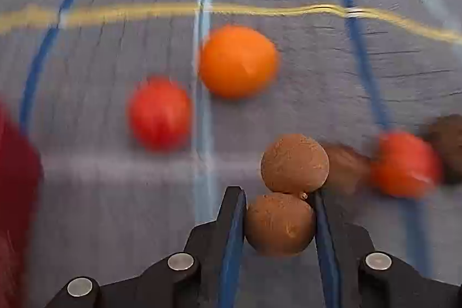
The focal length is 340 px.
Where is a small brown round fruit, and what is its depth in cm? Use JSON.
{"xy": [279, 223], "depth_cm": 10.0}
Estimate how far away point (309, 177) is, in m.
0.12
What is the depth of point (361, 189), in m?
0.16
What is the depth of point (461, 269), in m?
0.14
